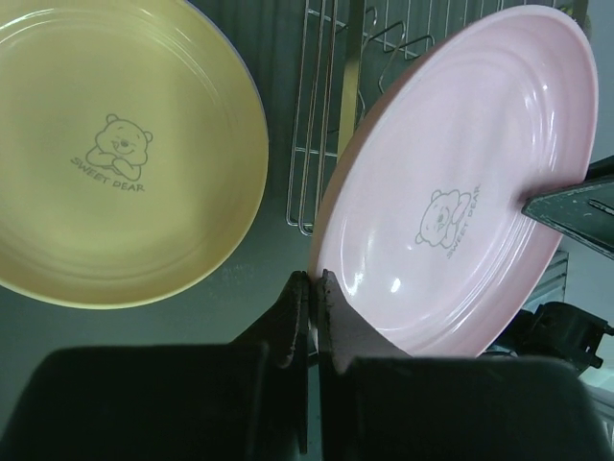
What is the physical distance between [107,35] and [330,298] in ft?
0.735

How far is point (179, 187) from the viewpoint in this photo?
0.268 metres

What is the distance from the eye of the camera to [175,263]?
0.266 metres

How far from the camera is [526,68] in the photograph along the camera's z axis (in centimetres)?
17.5

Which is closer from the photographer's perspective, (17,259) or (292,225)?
(17,259)

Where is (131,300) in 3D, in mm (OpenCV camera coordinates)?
(-115, 44, 237)

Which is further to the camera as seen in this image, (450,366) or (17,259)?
(17,259)

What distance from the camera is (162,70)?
0.250 metres

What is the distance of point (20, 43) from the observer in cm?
20.3

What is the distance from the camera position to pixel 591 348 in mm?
437

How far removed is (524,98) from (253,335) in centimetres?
18.5

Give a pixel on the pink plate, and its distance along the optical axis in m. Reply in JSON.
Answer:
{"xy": [460, 192], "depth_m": 0.198}

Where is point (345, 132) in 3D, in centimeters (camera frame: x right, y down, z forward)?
(2.1, -6.1, 23.1)

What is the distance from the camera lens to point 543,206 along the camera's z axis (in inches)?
8.87

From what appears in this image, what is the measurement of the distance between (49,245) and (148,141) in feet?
0.290

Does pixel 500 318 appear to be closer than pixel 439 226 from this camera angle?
No

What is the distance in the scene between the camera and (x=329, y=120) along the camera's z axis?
1.154 feet

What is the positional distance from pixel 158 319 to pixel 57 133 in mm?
146
